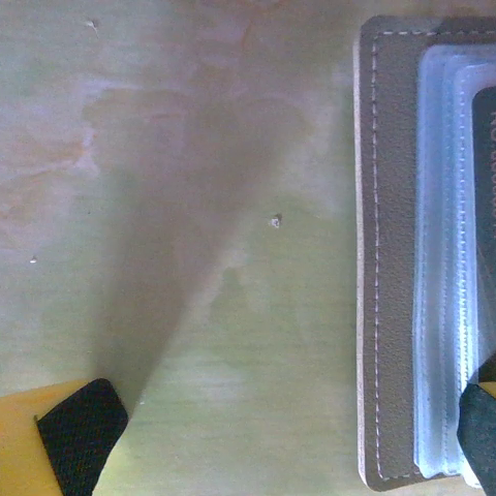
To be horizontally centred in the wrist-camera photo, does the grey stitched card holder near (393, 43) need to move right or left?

Left.

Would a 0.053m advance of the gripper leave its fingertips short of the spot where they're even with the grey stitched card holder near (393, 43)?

No.

